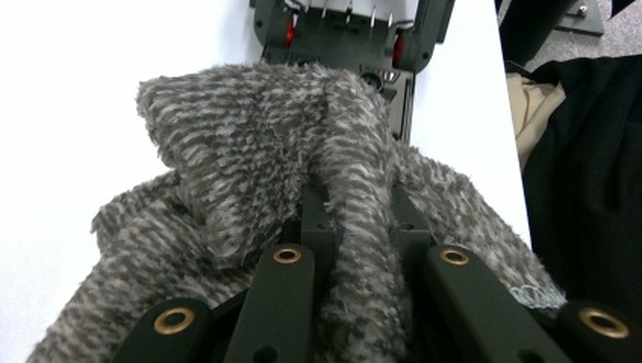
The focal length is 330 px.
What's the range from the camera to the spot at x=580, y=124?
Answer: I'd estimate 261 mm.
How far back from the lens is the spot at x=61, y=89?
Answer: 164 mm.
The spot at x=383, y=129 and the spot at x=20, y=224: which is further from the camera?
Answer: The spot at x=20, y=224 is the farther one.
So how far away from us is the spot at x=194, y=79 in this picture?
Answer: It's about 82 mm away.
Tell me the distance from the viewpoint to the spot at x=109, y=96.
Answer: It's roughly 165 mm from the lens.
